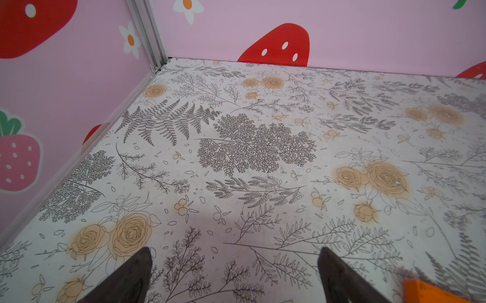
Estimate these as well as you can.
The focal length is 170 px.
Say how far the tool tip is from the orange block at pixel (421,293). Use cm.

about 14.1cm

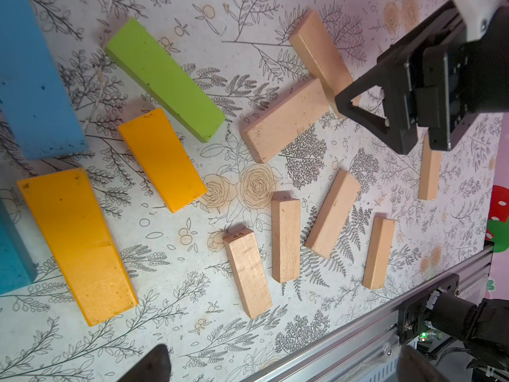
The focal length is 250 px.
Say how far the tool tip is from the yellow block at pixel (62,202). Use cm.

about 14.6cm

